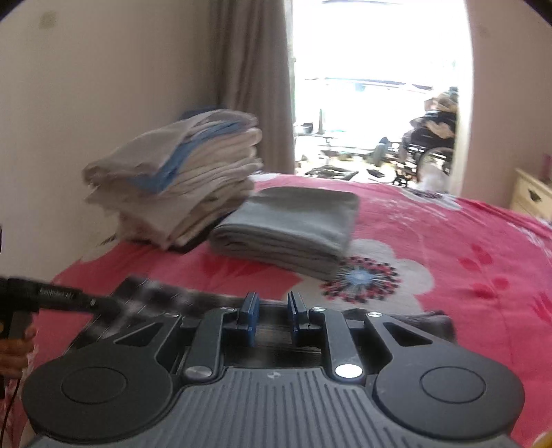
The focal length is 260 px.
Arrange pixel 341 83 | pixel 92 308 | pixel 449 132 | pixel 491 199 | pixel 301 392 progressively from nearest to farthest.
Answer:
pixel 301 392 < pixel 92 308 < pixel 491 199 < pixel 449 132 < pixel 341 83

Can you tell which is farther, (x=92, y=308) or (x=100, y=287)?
(x=100, y=287)

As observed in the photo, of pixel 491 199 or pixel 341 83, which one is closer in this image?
pixel 491 199

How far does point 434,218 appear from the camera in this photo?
21.51 inches

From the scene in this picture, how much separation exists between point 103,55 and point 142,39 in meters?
0.29

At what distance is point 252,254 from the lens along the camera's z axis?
43.5cm

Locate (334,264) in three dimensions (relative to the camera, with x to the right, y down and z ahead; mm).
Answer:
(88, 41, 381)

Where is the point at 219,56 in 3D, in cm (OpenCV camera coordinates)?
(-38.7, -124.5, 141.4)

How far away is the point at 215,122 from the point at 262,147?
4.189 ft

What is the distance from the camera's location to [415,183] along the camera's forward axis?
1897mm

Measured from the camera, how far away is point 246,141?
57.0 cm

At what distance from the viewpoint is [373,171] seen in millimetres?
2202

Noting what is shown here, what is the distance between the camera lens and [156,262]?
1.421 feet

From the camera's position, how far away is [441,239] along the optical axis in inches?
18.65

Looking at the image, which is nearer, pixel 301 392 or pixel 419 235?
pixel 301 392

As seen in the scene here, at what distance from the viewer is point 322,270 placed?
0.39m

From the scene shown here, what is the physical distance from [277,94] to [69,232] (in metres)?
1.47

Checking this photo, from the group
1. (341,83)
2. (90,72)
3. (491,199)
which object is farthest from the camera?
(341,83)

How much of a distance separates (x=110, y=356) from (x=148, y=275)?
391mm

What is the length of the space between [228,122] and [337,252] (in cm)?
34.5

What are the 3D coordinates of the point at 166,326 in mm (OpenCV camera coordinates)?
(-36, 29, 76)

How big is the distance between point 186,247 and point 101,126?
3.581ft

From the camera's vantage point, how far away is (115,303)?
0.31 m
